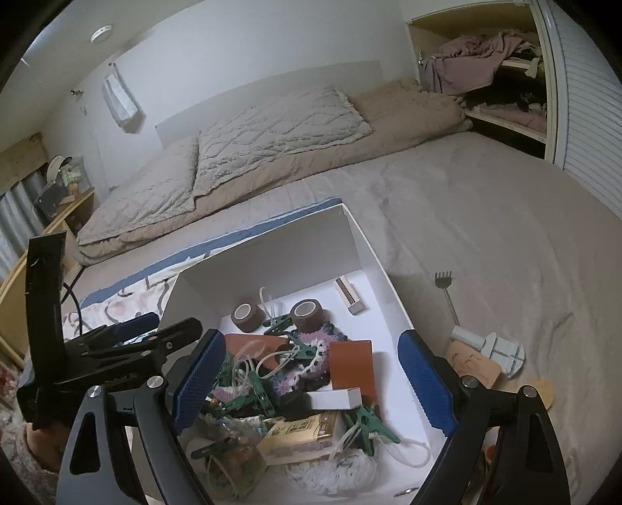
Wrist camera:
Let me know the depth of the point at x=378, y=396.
22.0cm.
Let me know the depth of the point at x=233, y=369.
27.0cm.
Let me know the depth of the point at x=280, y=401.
22.3cm.
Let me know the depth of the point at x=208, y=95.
82.6cm.
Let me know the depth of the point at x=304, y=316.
29.1cm.
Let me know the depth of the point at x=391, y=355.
25.0cm.
